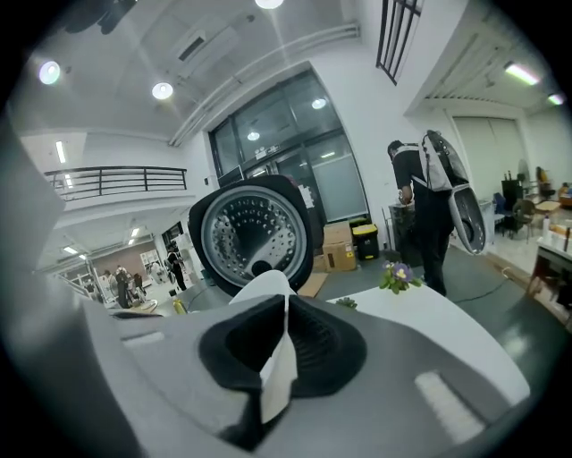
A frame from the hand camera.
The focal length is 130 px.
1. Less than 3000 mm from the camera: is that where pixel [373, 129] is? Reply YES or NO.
YES.
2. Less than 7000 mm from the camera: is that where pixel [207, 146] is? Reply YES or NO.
YES.
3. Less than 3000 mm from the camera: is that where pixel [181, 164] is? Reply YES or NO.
NO.
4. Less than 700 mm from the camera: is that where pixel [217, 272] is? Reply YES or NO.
YES.
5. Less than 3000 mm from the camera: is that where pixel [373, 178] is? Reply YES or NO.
YES.
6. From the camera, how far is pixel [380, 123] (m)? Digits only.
1.720
